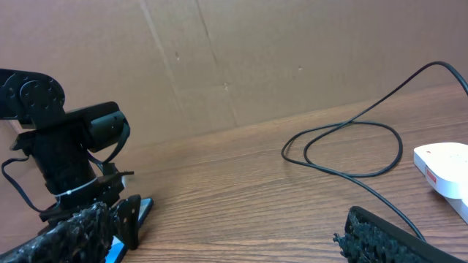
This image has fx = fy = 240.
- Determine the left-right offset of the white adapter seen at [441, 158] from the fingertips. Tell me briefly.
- Maybe 25.3 centimetres right.
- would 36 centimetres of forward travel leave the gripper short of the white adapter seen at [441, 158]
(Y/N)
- N
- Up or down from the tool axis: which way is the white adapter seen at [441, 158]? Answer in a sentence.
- Move the gripper down.
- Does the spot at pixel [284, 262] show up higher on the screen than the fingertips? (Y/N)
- N.
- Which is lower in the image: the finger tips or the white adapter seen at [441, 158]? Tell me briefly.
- The finger tips are lower in the image.
